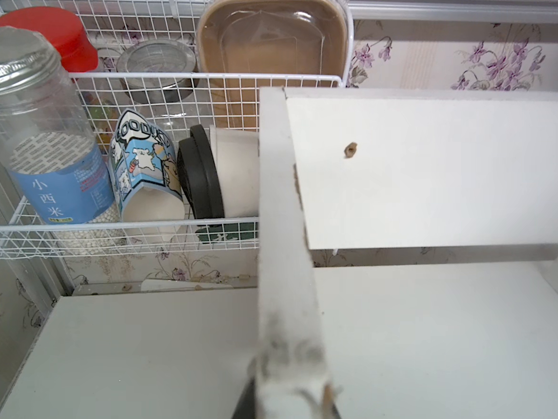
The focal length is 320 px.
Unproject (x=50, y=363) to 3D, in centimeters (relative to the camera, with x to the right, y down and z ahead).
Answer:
(-29.3, 18.6, 42.0)

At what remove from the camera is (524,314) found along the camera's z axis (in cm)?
17.8

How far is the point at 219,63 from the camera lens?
0.870ft

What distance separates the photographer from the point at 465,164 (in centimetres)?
15.1

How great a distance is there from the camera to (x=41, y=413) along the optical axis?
375 millimetres

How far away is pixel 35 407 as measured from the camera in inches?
14.94

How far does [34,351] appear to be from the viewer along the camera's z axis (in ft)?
1.416

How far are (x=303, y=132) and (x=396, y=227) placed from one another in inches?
2.89

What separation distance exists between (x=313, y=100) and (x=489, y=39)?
38.5 centimetres

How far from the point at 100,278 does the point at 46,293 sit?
2.90 inches

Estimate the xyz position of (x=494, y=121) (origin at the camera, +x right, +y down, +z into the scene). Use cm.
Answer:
(9.5, -3.6, 13.9)

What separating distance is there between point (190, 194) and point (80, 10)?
0.203 metres

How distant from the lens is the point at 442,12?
1.059ft

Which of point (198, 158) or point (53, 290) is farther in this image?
point (53, 290)

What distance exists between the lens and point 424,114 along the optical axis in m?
0.136

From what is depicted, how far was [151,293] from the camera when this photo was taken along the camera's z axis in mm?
509

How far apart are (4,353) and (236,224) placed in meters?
0.420

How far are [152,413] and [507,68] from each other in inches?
23.36

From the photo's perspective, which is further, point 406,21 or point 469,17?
point 406,21

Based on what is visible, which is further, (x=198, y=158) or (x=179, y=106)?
(x=179, y=106)

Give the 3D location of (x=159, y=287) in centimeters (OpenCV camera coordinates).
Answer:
(-19.4, 11.9, 52.9)

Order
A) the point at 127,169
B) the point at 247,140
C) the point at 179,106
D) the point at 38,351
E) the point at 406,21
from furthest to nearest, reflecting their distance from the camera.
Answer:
the point at 38,351, the point at 406,21, the point at 179,106, the point at 247,140, the point at 127,169

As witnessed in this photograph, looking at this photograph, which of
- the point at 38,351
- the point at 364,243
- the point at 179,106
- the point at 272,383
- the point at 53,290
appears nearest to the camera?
the point at 272,383
